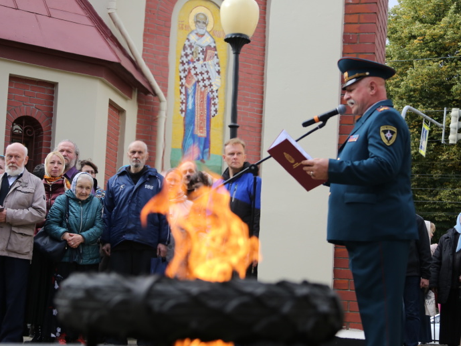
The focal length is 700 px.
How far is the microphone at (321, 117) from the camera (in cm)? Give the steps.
Edges: (302, 126), (346, 107)
Real size across the view: about 32.2 cm
Size in the image = sqrt((346 - 302)^2 + (126 - 107)^2) = 48 px
Depth = focal length * real size / size in the image = 700 * 32.2 / 48 = 469.6 cm
